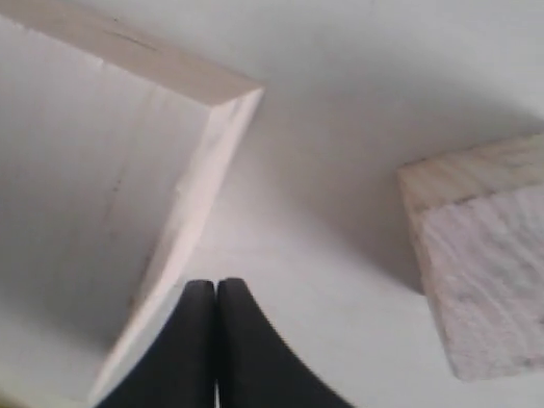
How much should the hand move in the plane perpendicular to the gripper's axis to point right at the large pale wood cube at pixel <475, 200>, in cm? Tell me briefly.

Just 6.2 centimeters right and 2.5 centimeters up.

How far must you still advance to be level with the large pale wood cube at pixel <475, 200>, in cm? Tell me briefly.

1.2 centimeters in the pointing direction.

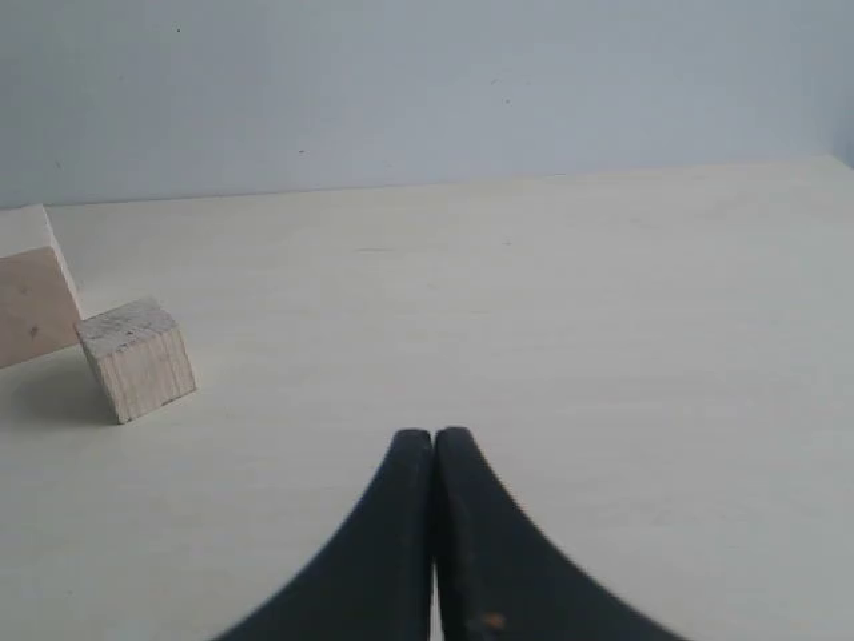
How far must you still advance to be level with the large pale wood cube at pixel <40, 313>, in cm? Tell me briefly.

32.7 centimeters in the pointing direction.

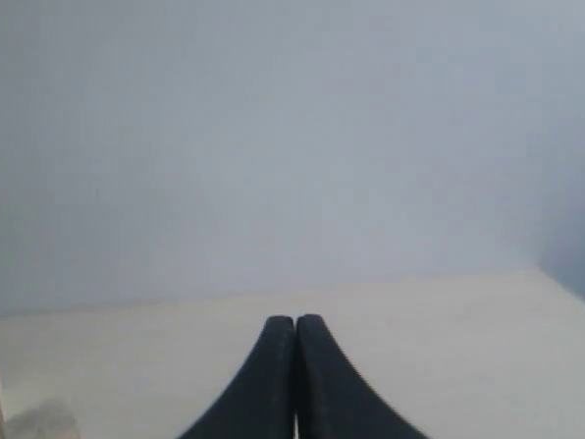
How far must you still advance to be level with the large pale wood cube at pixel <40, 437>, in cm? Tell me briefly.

20.1 centimeters in the pointing direction.

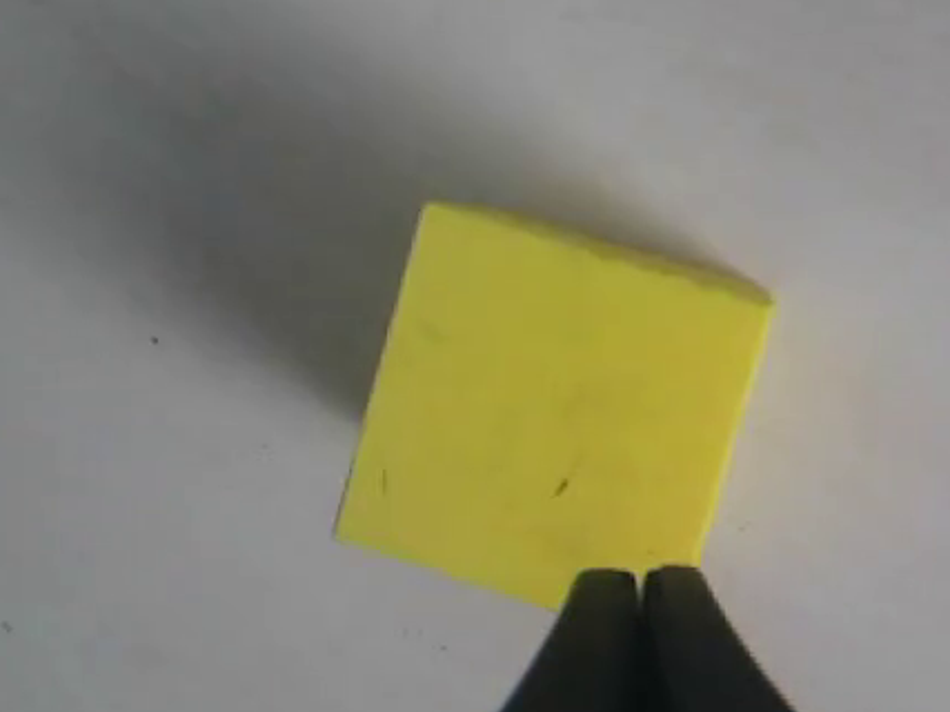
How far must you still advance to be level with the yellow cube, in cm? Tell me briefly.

6.2 centimeters in the pointing direction.

